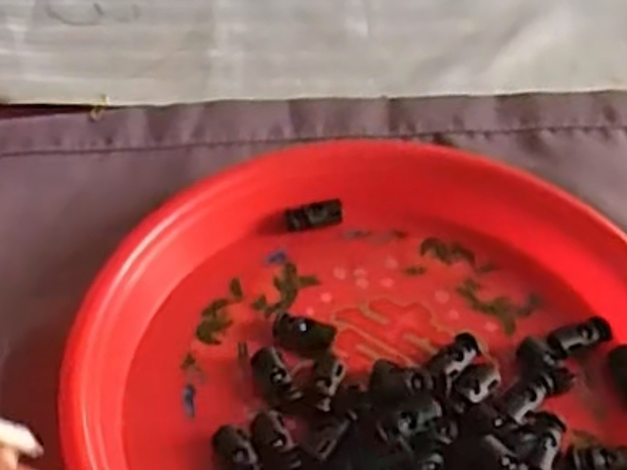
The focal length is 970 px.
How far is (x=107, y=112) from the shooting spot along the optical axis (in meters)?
0.515

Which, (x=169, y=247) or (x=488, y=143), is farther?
(x=488, y=143)

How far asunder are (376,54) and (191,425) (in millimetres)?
268

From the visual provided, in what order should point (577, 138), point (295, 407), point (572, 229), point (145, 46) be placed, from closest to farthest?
1. point (295, 407)
2. point (572, 229)
3. point (577, 138)
4. point (145, 46)

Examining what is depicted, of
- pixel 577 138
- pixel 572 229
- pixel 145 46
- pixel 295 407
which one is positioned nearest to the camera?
pixel 295 407

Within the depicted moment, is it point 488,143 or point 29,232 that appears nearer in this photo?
point 29,232

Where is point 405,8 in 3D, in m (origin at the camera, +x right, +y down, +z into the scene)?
(0.056, -0.138, 0.599)

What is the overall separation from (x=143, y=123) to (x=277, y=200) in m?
0.096

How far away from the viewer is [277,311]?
0.433 meters

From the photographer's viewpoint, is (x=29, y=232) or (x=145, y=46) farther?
(x=145, y=46)

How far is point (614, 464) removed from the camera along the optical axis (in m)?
0.388

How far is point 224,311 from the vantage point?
43.0 centimetres

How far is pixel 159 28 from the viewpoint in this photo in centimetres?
57.5

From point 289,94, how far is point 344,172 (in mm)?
90

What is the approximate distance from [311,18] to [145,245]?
0.748ft

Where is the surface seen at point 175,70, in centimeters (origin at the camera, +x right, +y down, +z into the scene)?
(-7.8, -9.3, 54.9)

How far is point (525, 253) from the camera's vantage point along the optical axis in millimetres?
456

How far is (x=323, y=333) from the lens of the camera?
0.422 meters

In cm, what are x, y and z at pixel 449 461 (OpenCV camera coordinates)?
(5.3, 8.8, 37.8)

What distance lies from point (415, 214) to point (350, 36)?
156mm

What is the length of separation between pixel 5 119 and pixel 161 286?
15.6cm

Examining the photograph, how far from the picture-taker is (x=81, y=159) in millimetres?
491

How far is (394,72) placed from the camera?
1.821 feet
